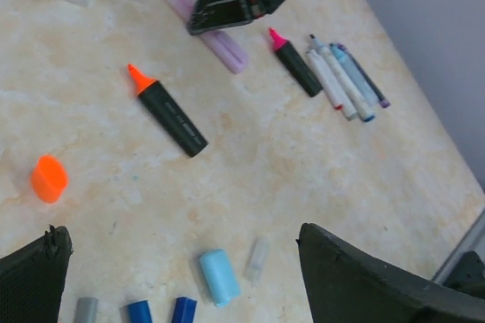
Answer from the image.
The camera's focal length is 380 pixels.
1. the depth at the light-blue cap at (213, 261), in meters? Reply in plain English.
The distance from the camera to the light-blue cap at (213, 261) is 0.305 meters.
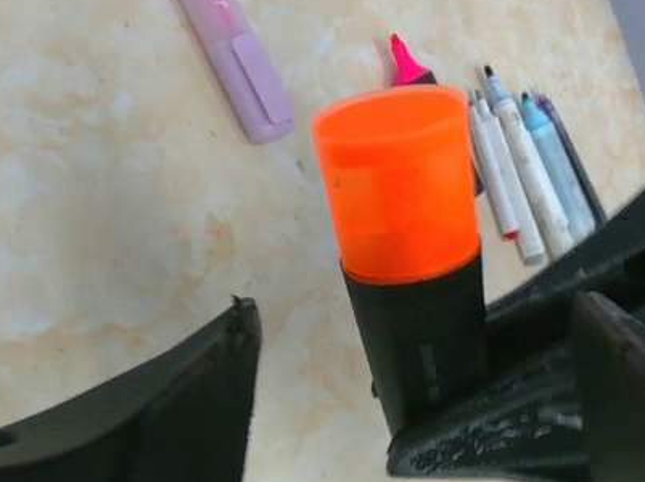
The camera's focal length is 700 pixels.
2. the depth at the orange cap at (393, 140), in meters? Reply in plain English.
The distance from the camera to the orange cap at (393, 140) is 0.111 meters.
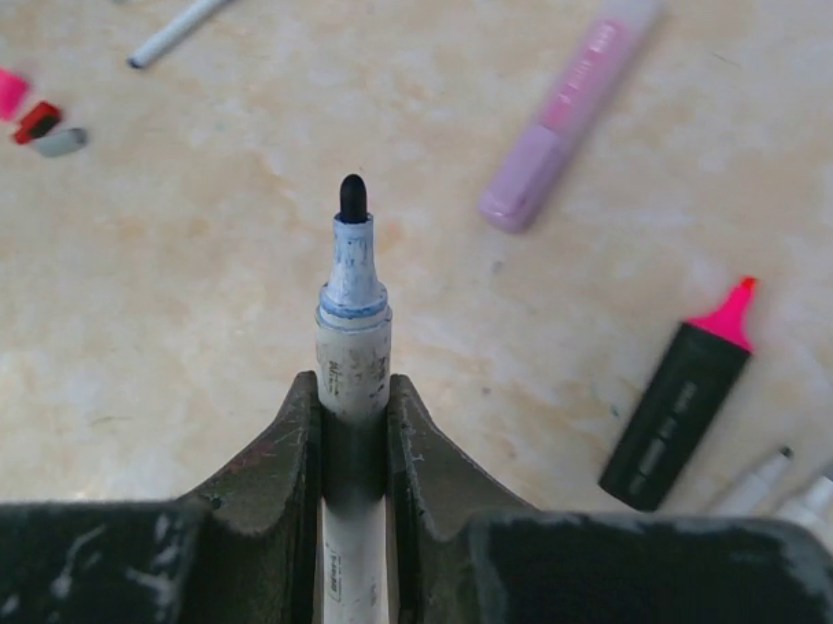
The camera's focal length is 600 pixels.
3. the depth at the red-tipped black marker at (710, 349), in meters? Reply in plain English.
The distance from the camera to the red-tipped black marker at (710, 349) is 0.223 meters.
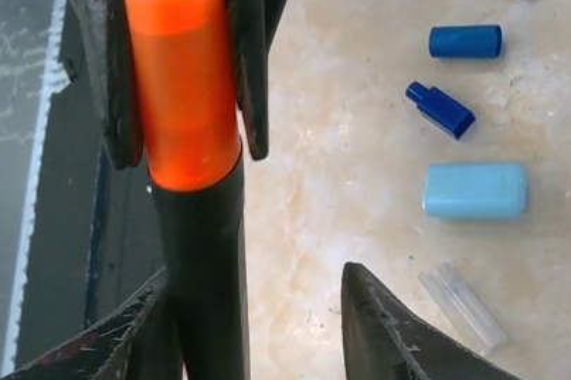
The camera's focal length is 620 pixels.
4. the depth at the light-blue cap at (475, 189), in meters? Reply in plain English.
The distance from the camera to the light-blue cap at (475, 189) is 0.254 meters.
